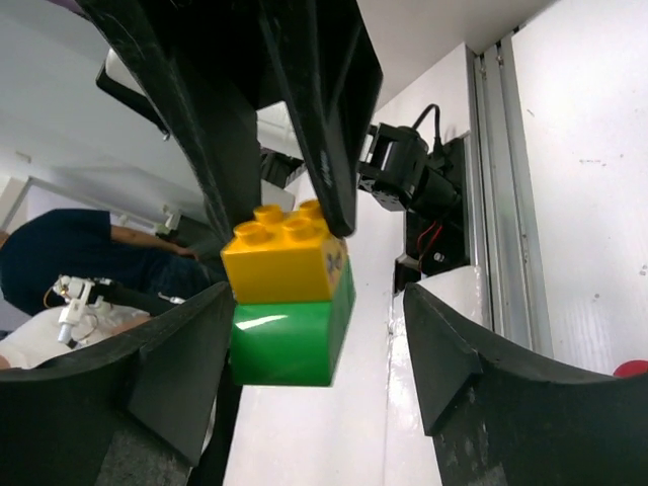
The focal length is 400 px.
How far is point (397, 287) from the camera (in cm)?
56.6
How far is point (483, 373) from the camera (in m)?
0.07
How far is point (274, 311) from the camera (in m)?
0.12
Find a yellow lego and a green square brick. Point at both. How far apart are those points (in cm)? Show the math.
Yellow lego: at (281, 257), depth ≈ 11.9 cm
Green square brick: at (285, 343), depth ≈ 11.9 cm
Offset in the image plane ≈ 2.6 cm
Depth offset = 11.9 - 11.9 = 0.0 cm
Distance = √(offset in the image plane² + depth offset²) = √(2.6² + 0.0²) = 2.6 cm
